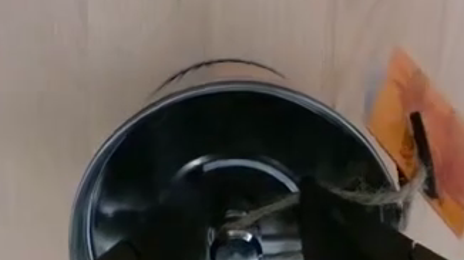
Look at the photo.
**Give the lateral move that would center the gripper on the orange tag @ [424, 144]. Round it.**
Right: 7 cm

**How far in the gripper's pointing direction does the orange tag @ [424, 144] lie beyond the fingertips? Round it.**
Around 7 cm

